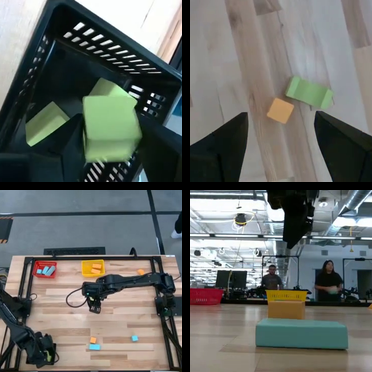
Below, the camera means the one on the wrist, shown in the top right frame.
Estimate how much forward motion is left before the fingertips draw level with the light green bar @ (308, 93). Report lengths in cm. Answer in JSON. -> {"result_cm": 13.4}
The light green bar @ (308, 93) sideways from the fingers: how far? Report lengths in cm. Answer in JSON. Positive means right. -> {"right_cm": 5.2}
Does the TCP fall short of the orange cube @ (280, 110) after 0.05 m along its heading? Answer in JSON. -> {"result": true}
